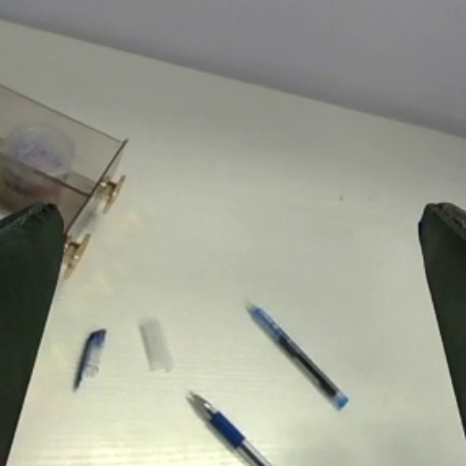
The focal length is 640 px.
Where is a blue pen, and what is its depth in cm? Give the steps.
Position in the image: (262, 316)
Edges: (249, 304), (344, 405)
Span in the image = √((344 - 249)² + (405 - 304)²) = 139 px
Physical span ≈ 11.9 cm
Depth = focal length · physical span / span in the image = 640 · 11.9 / 139 = 54.8 cm
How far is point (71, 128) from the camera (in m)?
0.574
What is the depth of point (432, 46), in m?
0.895
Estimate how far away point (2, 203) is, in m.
0.546
